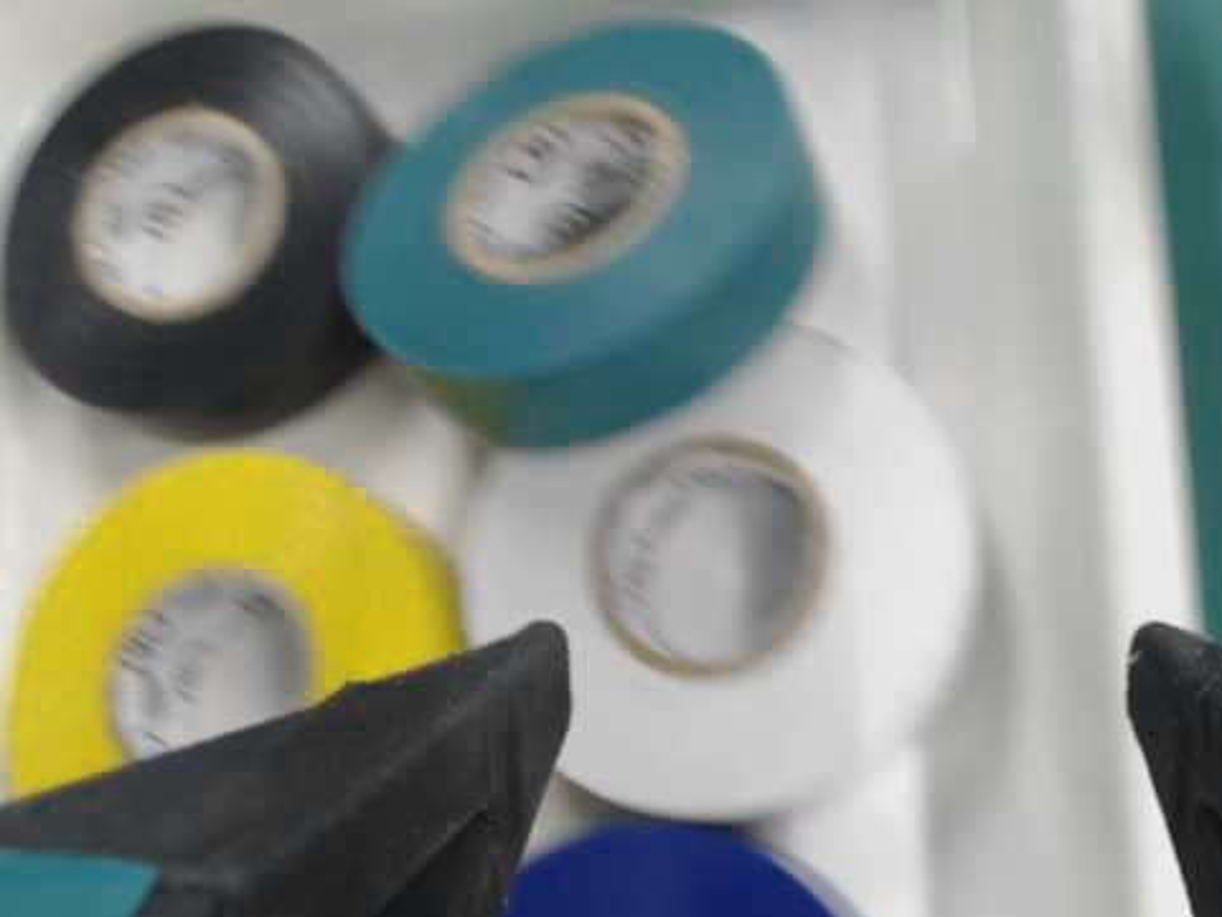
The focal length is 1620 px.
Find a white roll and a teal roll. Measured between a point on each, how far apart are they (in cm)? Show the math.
White roll: at (753, 565), depth ≈ 25.3 cm
Teal roll: at (595, 234), depth ≈ 23.3 cm
Gap in the image plane ≈ 5.2 cm
Depth gap = 25.3 − 23.3 = 2.0 cm
Straight-line distance = √(gap in the image plane² + depth gap²) = √(5.2² + 2.0²) = 5.6 cm
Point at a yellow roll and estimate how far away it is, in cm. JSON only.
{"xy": [240, 547], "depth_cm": 25.6}
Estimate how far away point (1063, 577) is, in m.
0.234
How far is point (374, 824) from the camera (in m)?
0.115
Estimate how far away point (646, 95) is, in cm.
24.4
